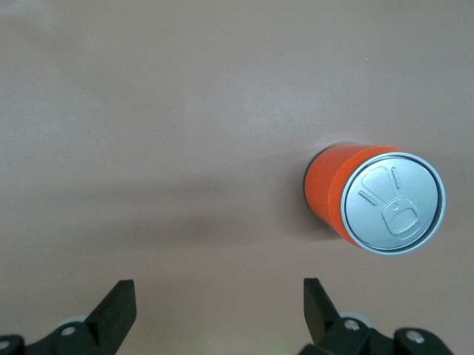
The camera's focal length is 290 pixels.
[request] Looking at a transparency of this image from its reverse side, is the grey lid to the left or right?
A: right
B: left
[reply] B
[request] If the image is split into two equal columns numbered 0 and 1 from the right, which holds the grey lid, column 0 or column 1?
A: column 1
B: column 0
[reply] B
